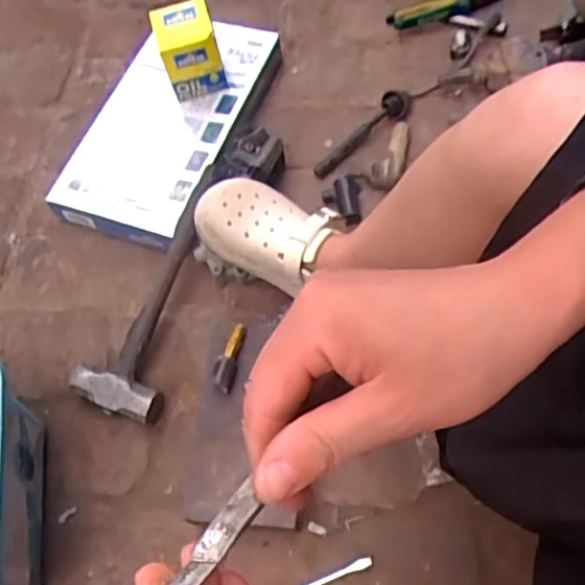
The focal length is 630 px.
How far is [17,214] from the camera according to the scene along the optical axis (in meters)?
0.875

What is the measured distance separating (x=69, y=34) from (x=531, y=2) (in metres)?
0.732

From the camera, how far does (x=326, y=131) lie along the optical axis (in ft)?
3.020

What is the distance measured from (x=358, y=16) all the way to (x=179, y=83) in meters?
0.329

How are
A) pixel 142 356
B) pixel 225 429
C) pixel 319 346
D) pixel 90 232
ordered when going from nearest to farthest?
pixel 319 346, pixel 225 429, pixel 142 356, pixel 90 232

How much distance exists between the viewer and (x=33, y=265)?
2.763ft

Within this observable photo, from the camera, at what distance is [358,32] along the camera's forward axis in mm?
966

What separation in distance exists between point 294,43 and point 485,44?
287mm

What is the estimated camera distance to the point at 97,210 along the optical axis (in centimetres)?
81.6

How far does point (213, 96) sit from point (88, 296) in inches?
12.71

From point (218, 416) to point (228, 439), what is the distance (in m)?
0.026

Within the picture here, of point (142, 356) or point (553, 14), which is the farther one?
point (553, 14)

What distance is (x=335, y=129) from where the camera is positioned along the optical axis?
0.917 meters

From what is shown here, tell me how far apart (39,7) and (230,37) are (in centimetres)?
34.3

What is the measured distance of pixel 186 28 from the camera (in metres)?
0.811

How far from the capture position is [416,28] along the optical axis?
966 mm

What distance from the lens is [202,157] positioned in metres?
0.842

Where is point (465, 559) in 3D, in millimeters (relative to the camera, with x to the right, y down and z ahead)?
(180, 278, 653)

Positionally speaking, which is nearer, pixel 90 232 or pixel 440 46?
pixel 90 232

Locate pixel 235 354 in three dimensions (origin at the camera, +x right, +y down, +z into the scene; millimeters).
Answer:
(-63, 69, 698)

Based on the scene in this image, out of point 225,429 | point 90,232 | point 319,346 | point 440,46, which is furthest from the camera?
point 440,46

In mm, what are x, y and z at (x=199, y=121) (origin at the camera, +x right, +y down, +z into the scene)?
(-128, -234, 861)

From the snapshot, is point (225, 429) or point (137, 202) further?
point (137, 202)
